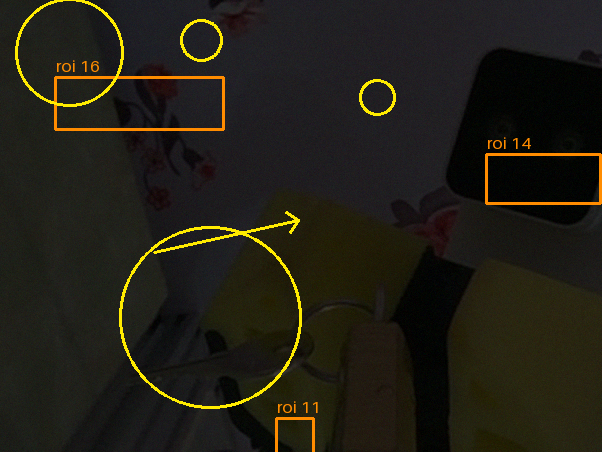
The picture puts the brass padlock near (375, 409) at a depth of 9.5cm.
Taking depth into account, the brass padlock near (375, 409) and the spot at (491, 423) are 4.0cm apart.
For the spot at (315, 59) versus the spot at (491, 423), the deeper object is the spot at (315, 59).
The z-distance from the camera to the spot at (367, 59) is 63.1cm.
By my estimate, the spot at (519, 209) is 20.6cm from the camera.
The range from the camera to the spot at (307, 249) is 15.3cm.
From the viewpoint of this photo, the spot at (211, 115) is 65.1cm away.
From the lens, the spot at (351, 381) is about 10.1cm away.
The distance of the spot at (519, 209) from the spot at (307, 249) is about 7.8cm.
